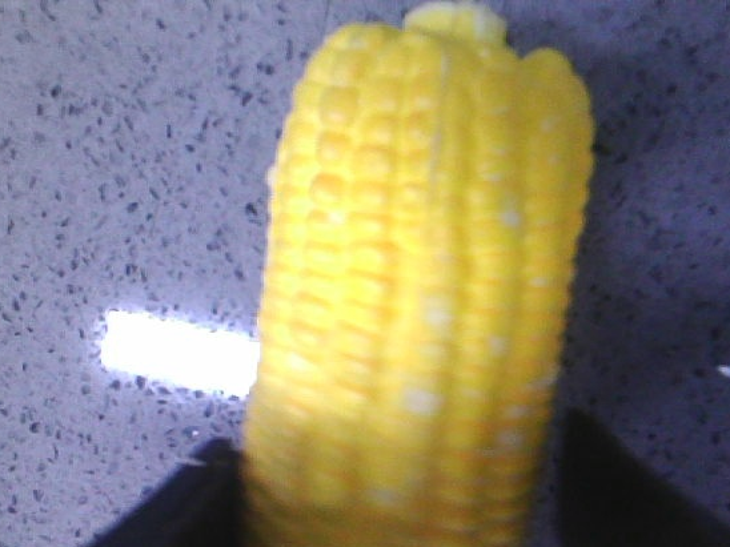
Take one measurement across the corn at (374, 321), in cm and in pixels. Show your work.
True span ≈ 4.9 cm
Edge pixels: (260, 309), (562, 341)
Span in pixels = √((562 − 260)² + (341 − 309)²) = 304 px
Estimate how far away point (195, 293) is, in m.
0.14
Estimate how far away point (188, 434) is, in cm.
14.8
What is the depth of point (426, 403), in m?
0.10
